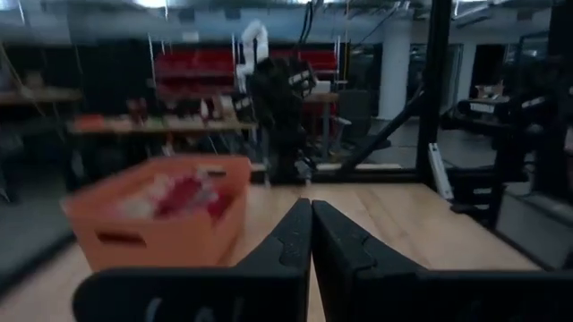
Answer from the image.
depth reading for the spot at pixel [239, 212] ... 0.50 m.
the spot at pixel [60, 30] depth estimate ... 3.93 m.
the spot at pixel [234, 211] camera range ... 0.47 m.
